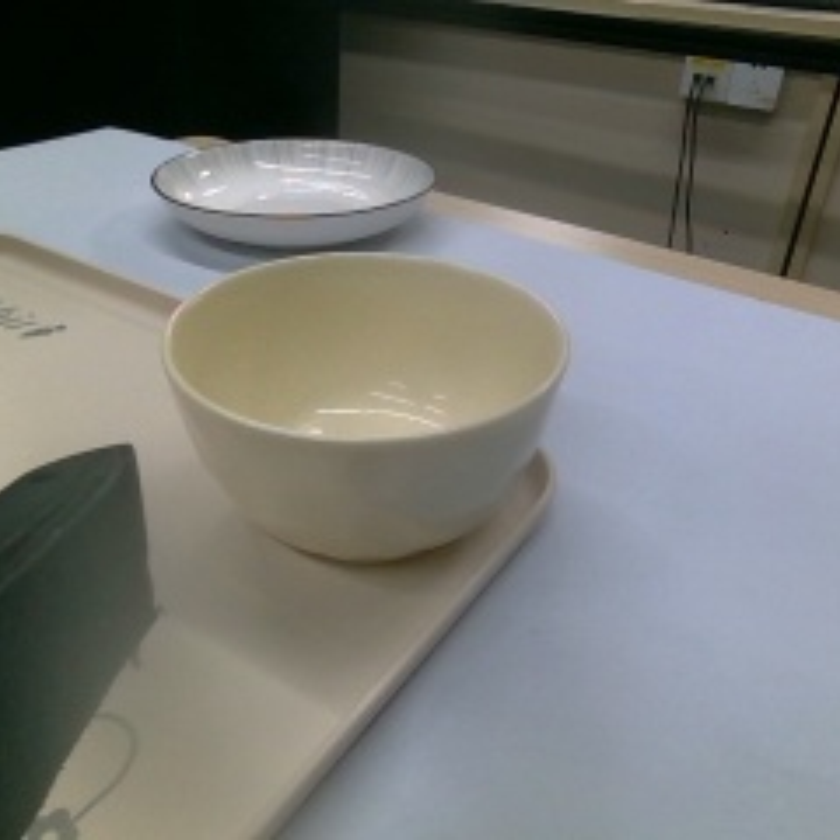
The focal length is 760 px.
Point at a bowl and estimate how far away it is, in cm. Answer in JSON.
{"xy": [369, 365], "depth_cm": 30.1}
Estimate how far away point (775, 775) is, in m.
0.188
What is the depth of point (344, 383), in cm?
30.5
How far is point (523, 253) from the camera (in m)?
0.465
